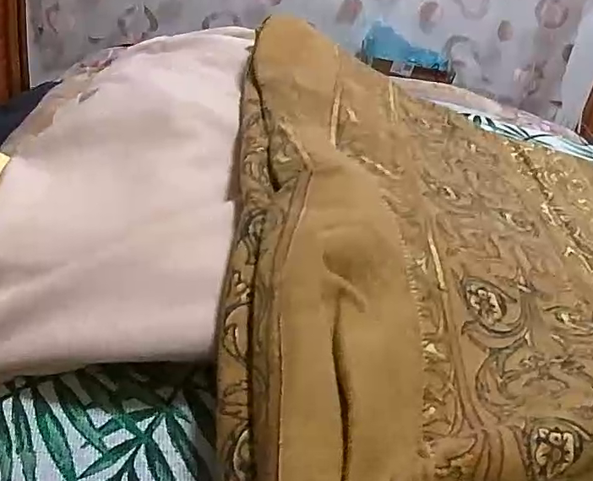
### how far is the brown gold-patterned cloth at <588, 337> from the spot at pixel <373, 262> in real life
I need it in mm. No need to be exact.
83 millimetres

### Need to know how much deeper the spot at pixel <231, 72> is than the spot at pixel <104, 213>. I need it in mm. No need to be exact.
86 millimetres

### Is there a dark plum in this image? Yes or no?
no

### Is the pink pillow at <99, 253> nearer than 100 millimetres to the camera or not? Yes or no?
no

